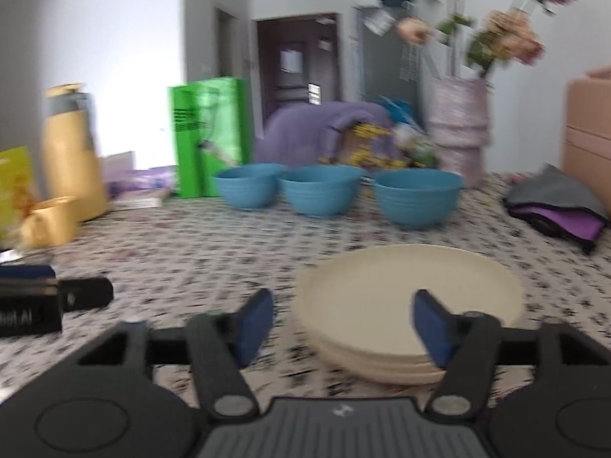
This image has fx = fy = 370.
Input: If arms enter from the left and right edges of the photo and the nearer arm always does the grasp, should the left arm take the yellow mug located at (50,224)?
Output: yes
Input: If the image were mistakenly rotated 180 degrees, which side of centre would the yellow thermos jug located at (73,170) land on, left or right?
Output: right
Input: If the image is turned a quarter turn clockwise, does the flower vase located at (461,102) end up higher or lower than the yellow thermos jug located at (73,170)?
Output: lower
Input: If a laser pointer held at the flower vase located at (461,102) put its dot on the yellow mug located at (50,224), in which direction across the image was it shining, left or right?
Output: left
